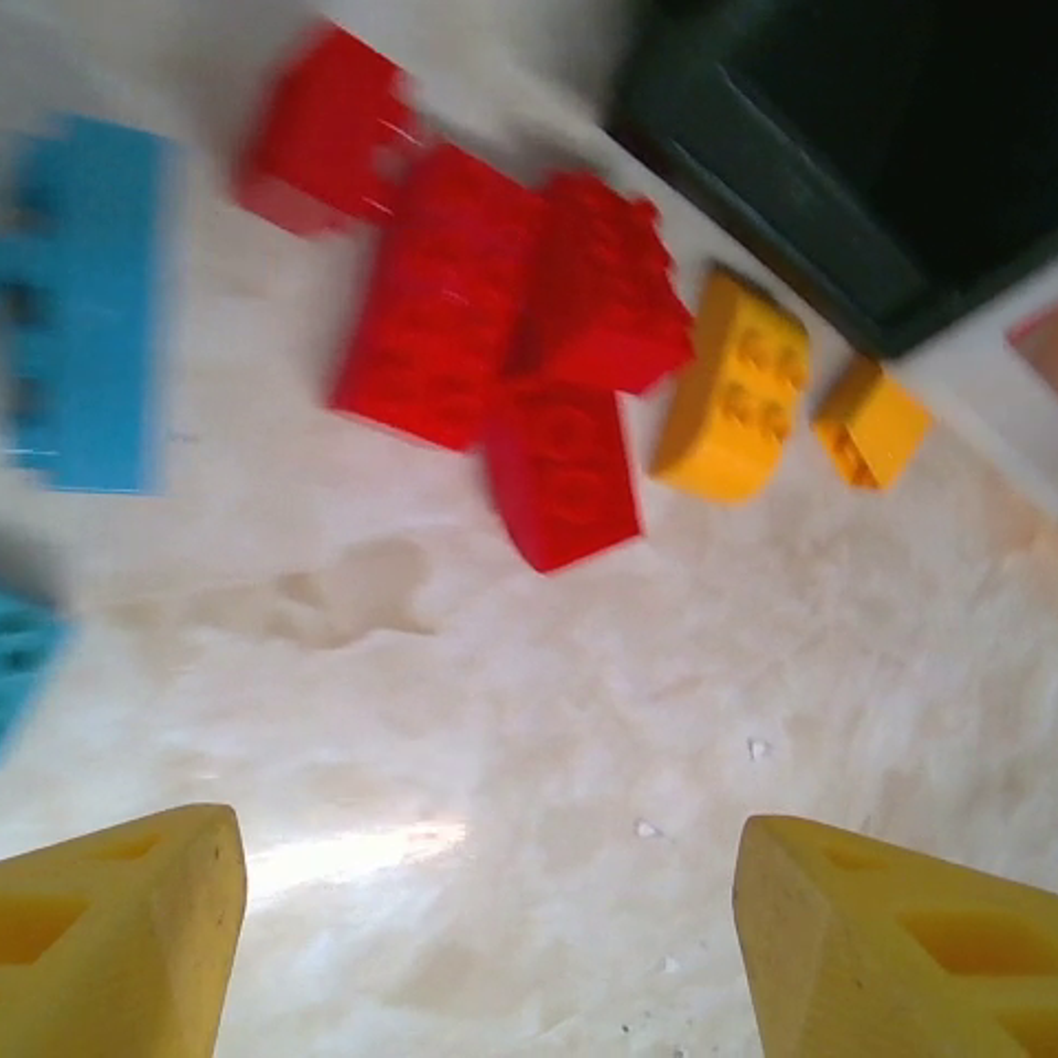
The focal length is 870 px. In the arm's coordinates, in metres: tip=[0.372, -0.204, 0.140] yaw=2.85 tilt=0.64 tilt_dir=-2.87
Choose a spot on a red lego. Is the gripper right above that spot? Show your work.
Red lego: at (556, 452)
Spot straight below the gripper: (205, 625)
Error right in the image: about 0.078 m
Error up in the image: about 0.038 m
Image right, in the arm's axes = (cos(yaw), sin(yaw)) = (cos(2.85), sin(2.85)) = (-0.958, 0.287)
Image up, in the arm's axes = (-sin(yaw), cos(yaw)) = (-0.287, -0.958)
Move = error right * image right + error up * image up = 0.078 * (-0.958, 0.287) + 0.038 * (-0.287, -0.958) = (-0.086, -0.014) m
New position = tip + move = (0.372, -0.204) + (-0.086, -0.014) = (0.286, -0.218) m
Length of the move = sqrt((-0.086)^2 + (-0.014)^2) = 0.087 m
Lined up (within 0.02 m)? 0.087 >= 0.02, so no
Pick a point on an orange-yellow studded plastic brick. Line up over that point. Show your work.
Orange-yellow studded plastic brick: at (728, 428)
Spot straight below the gripper: (205, 625)
Error right in the image: about 0.138 m
Error up in the image: about 0.045 m
Image right, in the arm's axes = (cos(yaw), sin(yaw)) = (cos(2.85), sin(2.85)) = (-0.958, 0.287)
Image up, in the arm's axes = (-sin(yaw), cos(yaw)) = (-0.287, -0.958)
Move = error right * image right + error up * image up = 0.138 * (-0.958, 0.287) + 0.045 * (-0.287, -0.958) = (-0.145, -0.004) m
New position = tip + move = (0.372, -0.204) + (-0.145, -0.004) = (0.227, -0.208) m
Length of the move = sqrt((-0.145)^2 + (-0.004)^2) = 0.145 m
Lined up before moving (within 0.02 m)? 0.145 >= 0.02, so no
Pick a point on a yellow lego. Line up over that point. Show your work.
Yellow lego: at (869, 424)
Spot straight below the gripper: (205, 625)
Error right in the image: about 0.203 m
Error up in the image: about 0.046 m
Image right, in the arm's axes = (cos(yaw), sin(yaw)) = (cos(2.85), sin(2.85)) = (-0.958, 0.287)
Image up, in the arm's axes = (-sin(yaw), cos(yaw)) = (-0.287, -0.958)
Move = error right * image right + error up * image up = 0.203 * (-0.958, 0.287) + 0.046 * (-0.287, -0.958) = (-0.208, 0.014) m
New position = tip + move = (0.372, -0.204) + (-0.208, 0.014) = (0.164, -0.190) m
Length of the move = sqrt((-0.208)^2 + 0.014^2) = 0.208 m
Lined up before moving (within 0.02 m)? 0.208 >= 0.02, so no
